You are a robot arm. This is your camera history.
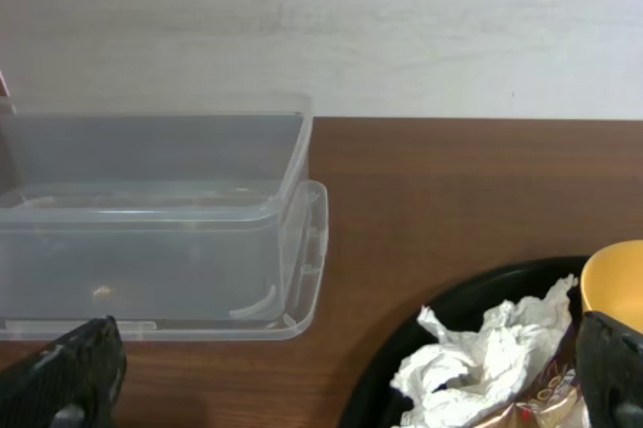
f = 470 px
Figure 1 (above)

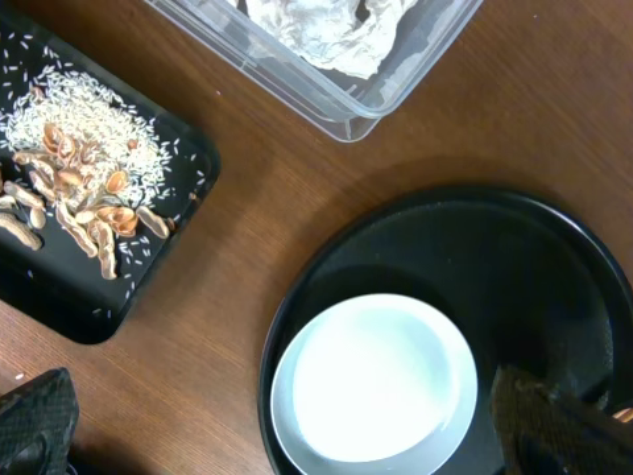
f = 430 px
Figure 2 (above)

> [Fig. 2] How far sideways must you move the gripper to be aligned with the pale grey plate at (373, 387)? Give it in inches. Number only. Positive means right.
3.1
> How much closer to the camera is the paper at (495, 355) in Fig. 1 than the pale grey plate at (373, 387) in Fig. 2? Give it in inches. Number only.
6.1
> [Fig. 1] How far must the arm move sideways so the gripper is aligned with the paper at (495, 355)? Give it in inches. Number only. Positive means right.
2.9
